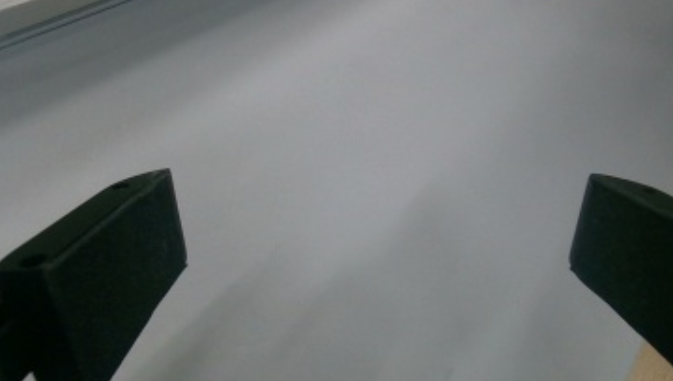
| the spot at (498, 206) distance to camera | 15.7 cm |
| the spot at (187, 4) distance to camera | 20.0 cm |
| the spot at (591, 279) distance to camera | 8.3 cm |
